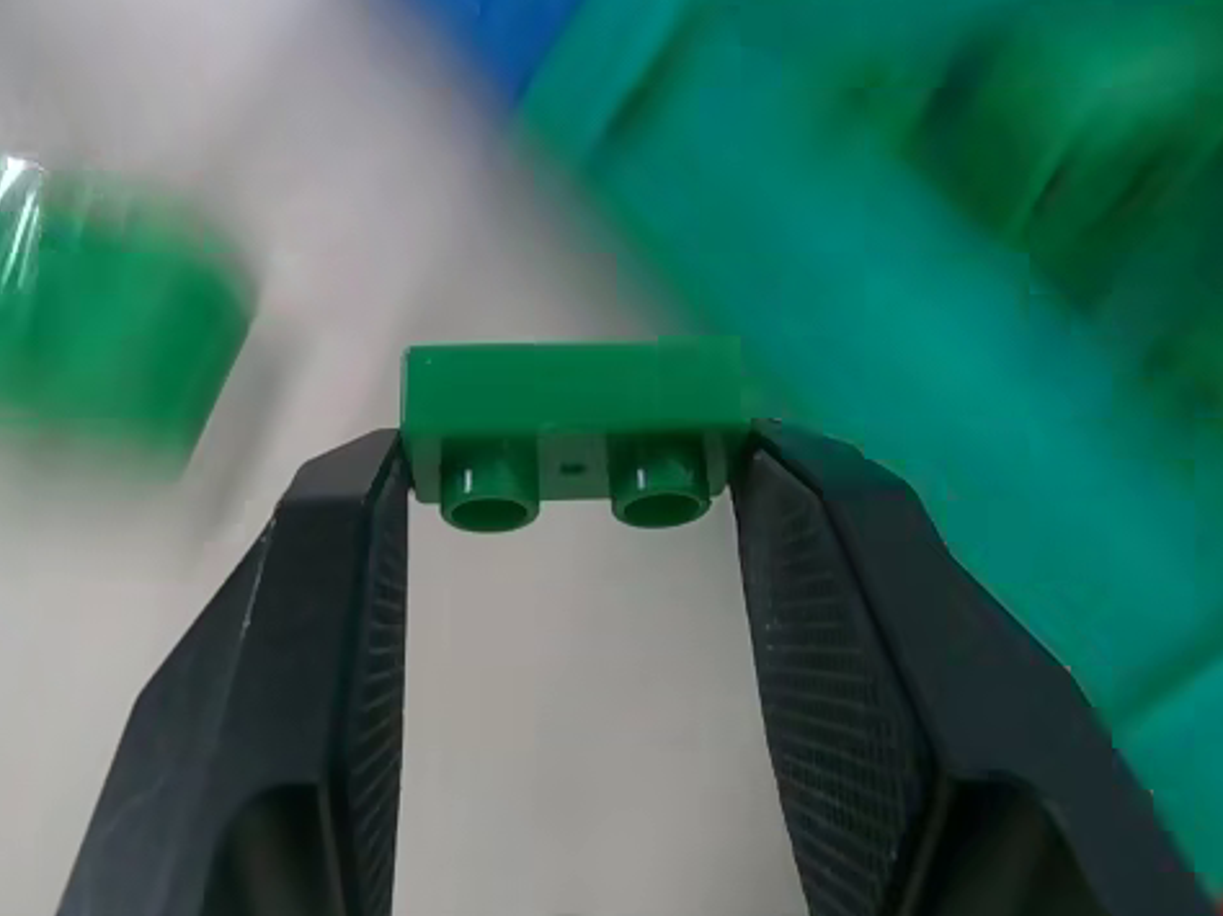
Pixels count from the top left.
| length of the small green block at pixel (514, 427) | 1.2in. |
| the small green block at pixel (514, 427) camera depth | 3.7in. |
